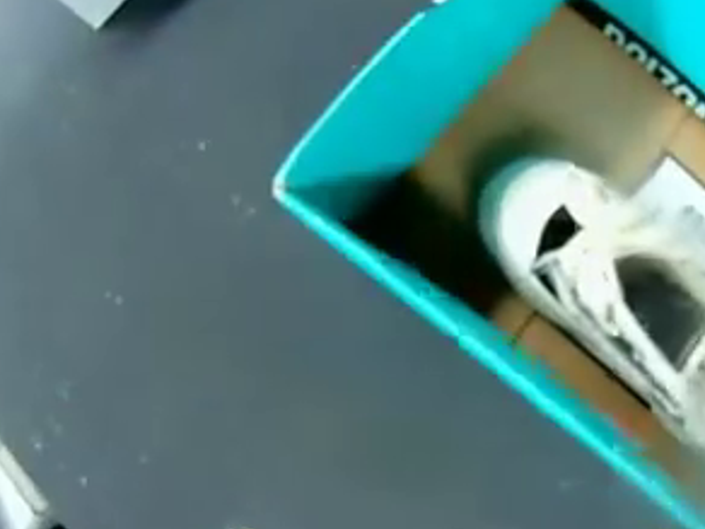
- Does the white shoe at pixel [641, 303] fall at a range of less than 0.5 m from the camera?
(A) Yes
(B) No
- (A) Yes
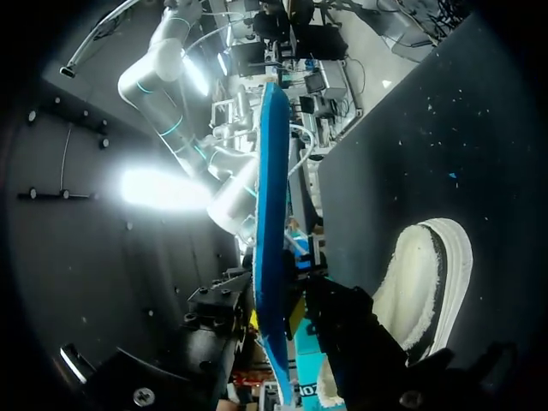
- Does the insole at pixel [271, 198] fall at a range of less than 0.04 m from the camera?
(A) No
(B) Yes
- (A) No
